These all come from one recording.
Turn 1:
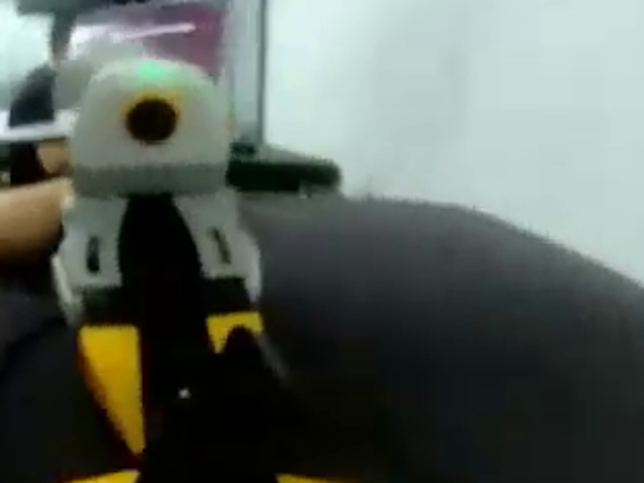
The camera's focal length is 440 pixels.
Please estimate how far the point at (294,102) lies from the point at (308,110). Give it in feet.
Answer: Around 0.6ft
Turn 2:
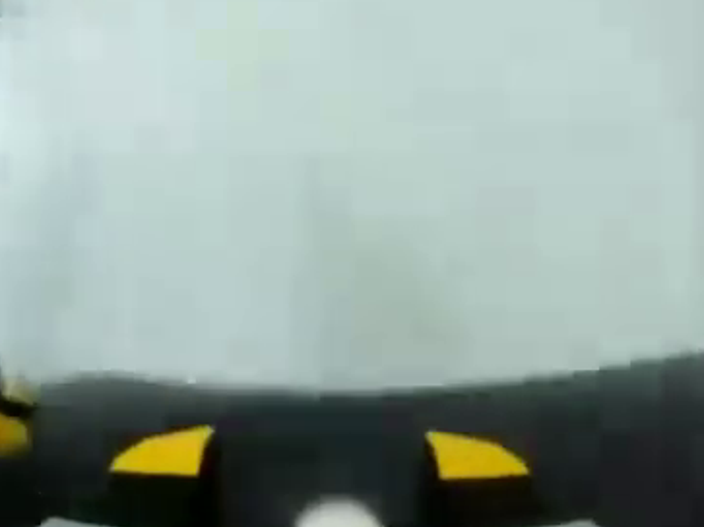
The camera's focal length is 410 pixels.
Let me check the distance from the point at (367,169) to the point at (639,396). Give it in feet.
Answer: Around 1.6ft
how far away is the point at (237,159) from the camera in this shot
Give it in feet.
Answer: Around 2.2ft
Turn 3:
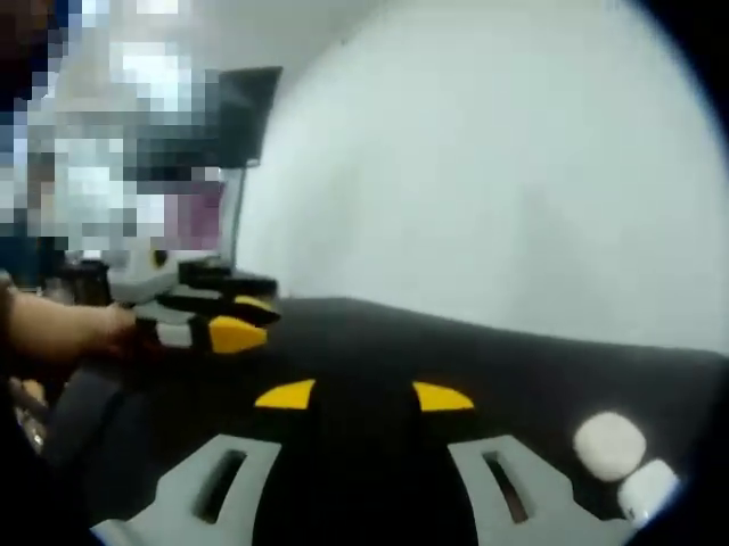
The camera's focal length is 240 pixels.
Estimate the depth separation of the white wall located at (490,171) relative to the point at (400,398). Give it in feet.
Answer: Around 0.9ft
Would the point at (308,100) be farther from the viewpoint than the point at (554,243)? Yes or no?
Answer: Yes
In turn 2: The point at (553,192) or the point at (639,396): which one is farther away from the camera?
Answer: The point at (553,192)
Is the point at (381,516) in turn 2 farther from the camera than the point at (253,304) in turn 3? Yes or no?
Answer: Yes
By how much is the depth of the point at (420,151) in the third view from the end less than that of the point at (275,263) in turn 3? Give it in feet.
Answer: 1.3ft
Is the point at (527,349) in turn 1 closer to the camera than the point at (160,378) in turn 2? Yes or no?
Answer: Yes
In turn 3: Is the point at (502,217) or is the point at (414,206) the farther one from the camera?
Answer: The point at (414,206)
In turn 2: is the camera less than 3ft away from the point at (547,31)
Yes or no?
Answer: Yes
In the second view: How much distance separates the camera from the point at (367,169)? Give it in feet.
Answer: Around 2.0ft
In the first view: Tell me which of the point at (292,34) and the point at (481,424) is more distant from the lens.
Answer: The point at (292,34)
